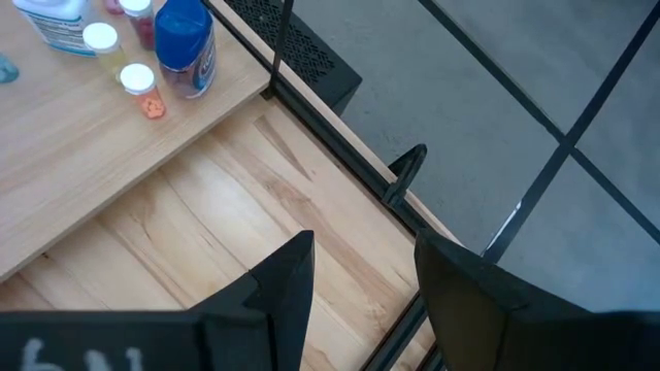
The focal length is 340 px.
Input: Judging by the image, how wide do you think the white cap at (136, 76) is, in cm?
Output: about 2.6 cm
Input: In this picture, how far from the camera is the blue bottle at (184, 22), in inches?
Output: about 11.1 in
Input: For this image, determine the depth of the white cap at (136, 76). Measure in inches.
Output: about 11.4 in
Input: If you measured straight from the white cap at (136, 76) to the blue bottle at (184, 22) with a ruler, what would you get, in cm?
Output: about 6.3 cm
